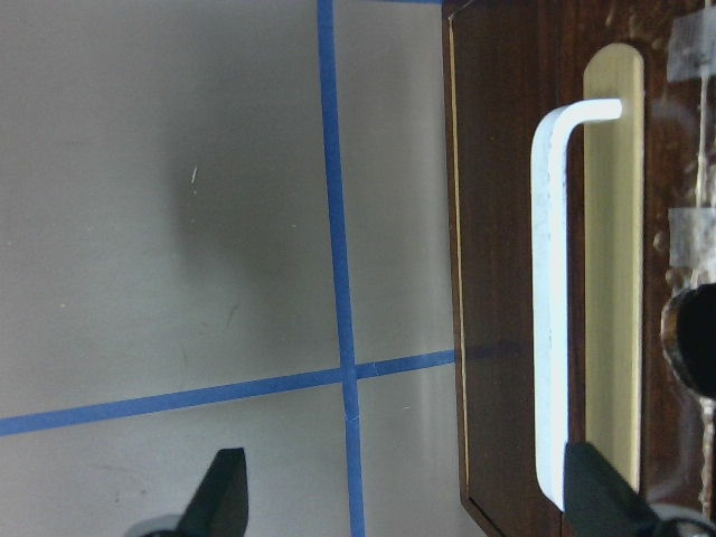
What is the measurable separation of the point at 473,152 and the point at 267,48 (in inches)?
5.43

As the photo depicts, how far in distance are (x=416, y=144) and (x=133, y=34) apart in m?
0.179

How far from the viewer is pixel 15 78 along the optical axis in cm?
27.5

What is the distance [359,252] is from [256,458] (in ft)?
0.490

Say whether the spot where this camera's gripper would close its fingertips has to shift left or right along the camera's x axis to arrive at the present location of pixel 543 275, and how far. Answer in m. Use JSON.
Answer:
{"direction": "right", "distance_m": 0.059}

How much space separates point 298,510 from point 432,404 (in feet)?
0.380

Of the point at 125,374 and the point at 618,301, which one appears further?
the point at 125,374

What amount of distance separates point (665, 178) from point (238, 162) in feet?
0.737

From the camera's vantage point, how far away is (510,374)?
29.9 cm

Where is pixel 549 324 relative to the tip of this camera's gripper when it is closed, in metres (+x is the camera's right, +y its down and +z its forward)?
(0.062, -0.036, 0.044)

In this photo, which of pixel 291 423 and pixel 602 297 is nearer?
pixel 602 297

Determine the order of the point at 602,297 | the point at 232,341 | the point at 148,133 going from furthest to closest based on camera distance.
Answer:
the point at 232,341
the point at 148,133
the point at 602,297

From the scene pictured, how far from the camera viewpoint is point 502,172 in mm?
285

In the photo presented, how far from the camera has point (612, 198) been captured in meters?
0.203

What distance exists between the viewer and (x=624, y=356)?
8.02 inches

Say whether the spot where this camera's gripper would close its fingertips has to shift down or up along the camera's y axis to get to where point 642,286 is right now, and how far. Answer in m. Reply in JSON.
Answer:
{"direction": "up", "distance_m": 0.051}

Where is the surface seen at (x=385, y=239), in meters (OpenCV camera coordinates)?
(0.016, -0.020, 0.344)

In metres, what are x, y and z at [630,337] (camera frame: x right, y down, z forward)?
(0.104, 0.026, 0.200)

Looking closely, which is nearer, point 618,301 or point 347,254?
point 618,301

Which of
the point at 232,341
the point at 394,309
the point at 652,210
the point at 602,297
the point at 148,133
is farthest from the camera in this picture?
the point at 394,309

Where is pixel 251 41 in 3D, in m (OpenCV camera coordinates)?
(-0.065, -0.135, 0.306)

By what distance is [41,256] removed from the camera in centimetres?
28.9

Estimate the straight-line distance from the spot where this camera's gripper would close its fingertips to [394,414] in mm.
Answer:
206

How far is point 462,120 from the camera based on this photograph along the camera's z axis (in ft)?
1.056

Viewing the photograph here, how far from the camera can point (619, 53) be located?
0.643 feet

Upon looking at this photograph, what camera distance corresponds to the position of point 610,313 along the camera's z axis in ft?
0.684
